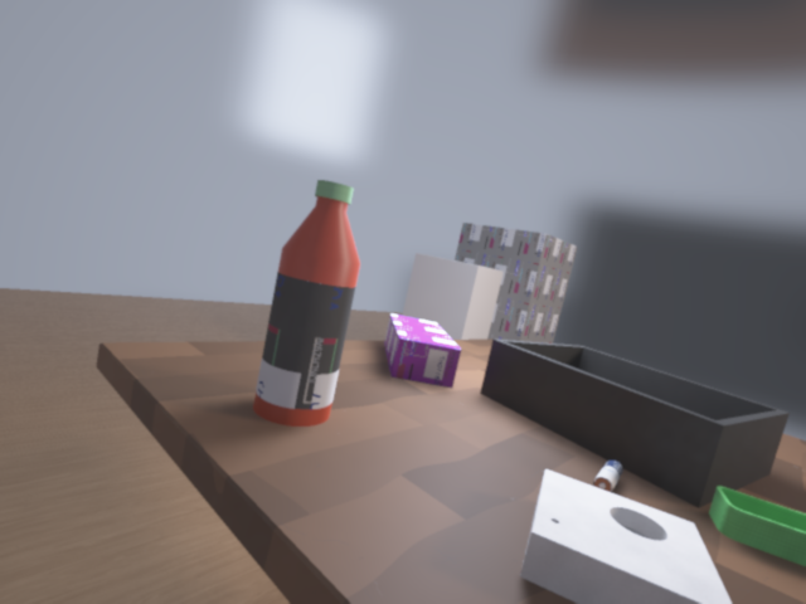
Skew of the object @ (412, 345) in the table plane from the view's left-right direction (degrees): 85°
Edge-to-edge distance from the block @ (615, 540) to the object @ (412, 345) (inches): 9.8 inches
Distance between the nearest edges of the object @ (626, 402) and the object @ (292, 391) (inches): 9.2 inches
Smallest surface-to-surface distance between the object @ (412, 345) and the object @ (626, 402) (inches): 1.4 inches
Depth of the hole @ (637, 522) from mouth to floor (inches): 0.5 inches
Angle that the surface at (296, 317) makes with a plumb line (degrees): 0°
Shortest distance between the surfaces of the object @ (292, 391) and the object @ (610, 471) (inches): 8.9 inches
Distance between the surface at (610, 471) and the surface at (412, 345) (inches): 10.2 inches
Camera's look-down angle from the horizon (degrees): 6°
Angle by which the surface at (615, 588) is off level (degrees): 90°
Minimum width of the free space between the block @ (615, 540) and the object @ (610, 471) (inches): 2.1 inches
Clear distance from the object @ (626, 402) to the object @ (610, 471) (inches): 1.1 inches
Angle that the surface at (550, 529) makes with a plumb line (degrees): 88°
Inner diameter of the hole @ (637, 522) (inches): 1.3 inches
